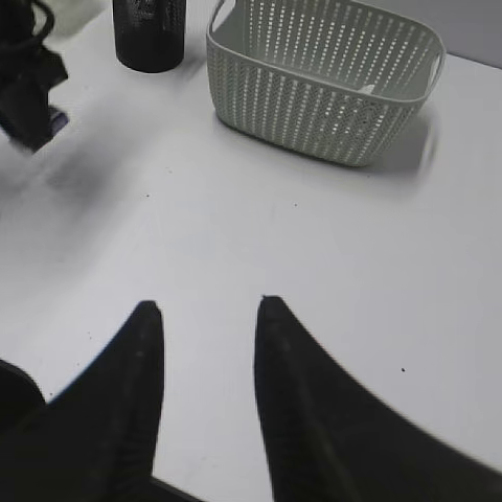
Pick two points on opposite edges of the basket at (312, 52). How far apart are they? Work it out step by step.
Physical size ~ 18.7 cm
Edge pixels: (207, 42), (422, 104)
Apparent size = sqrt((422 - 207)**2 + (104 - 42)**2) = 224 px
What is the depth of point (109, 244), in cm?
40.6
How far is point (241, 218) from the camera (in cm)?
43.5
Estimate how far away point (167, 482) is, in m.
0.304
